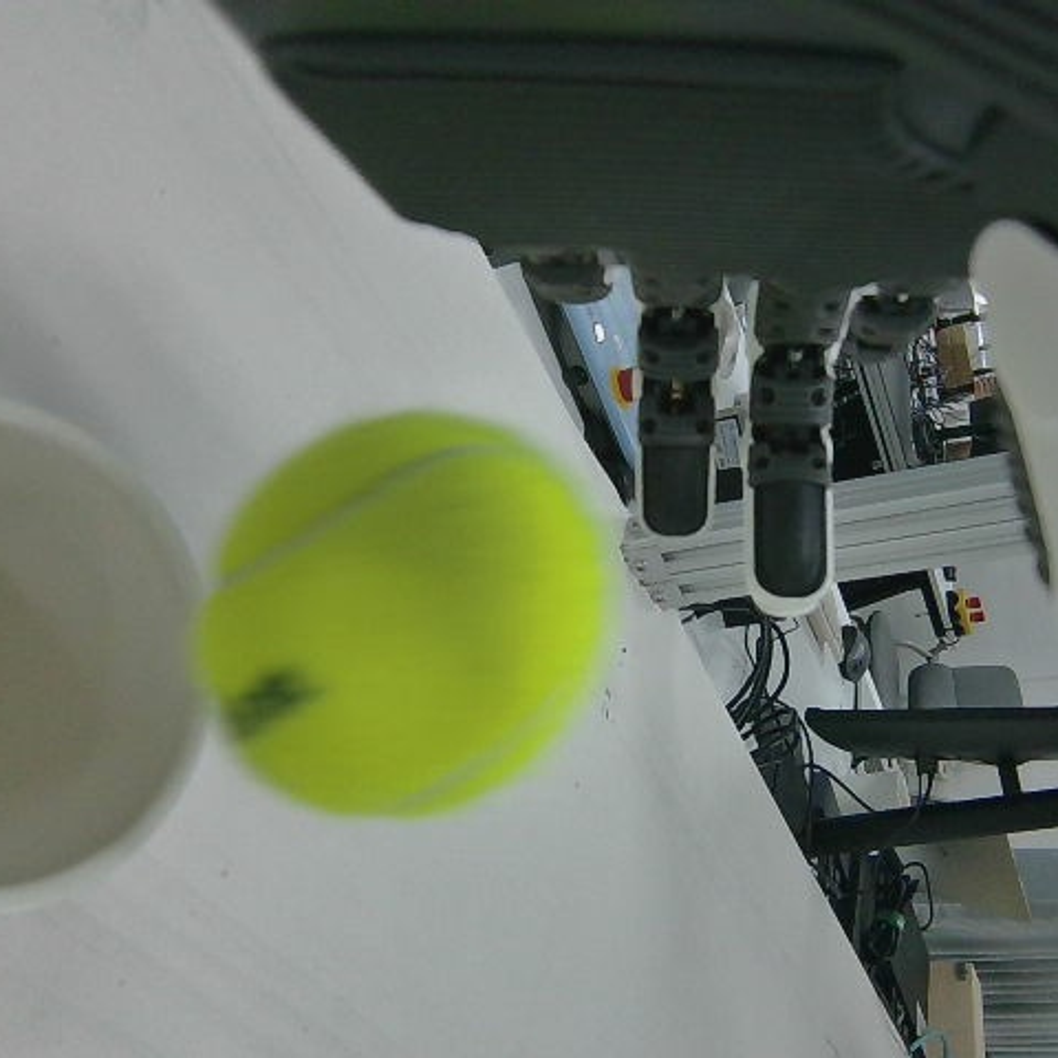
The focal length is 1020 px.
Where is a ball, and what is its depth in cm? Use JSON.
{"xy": [402, 613], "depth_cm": 17.1}
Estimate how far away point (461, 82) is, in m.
0.08
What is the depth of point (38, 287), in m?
0.31
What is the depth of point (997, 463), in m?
0.60
